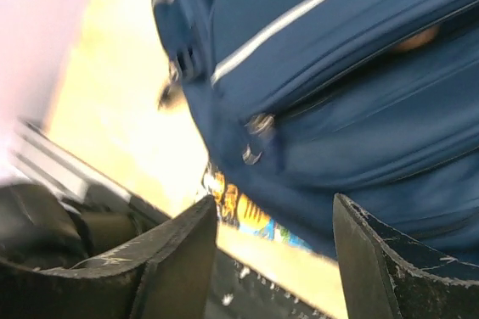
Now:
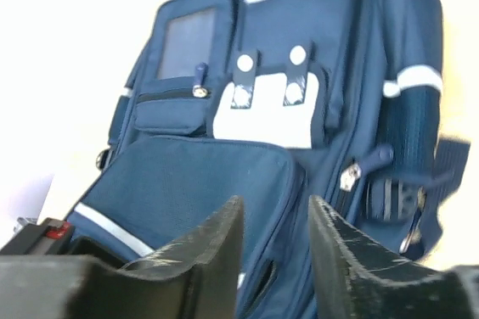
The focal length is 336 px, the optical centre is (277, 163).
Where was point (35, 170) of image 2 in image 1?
[39, 60]
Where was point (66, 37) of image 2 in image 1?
out of view
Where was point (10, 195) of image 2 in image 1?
[11, 89]
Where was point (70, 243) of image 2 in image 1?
moved
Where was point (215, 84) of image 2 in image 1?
out of view
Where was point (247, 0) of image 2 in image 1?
out of view
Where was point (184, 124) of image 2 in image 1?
out of view
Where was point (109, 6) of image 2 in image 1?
out of view
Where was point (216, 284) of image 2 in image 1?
on the gripper
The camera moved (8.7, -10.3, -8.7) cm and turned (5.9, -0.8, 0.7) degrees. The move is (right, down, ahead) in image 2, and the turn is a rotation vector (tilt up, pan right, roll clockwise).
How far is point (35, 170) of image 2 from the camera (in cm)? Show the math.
In image 1: (39, 60)
Lens distortion: small
Without the rotation = (39, 60) rotated by (-5.9, 0.8, -0.7) degrees = (51, 100)
Shift in y = 100 − 170 = -70 px
Pixels from centre = 100 − 163 = -63 px
Depth = (focal length × move down − pixels from centre × move ahead) / shift = (336 × (-10.3) − (-63) × (-8.7)) / (-70) = (-3460.8 − 548.1) / (-70) = -4008.9 / (-70) = 57.3 cm
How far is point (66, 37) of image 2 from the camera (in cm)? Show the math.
In image 1: out of view, so can't triangulate
Estimated depth ≈ 54.8 cm
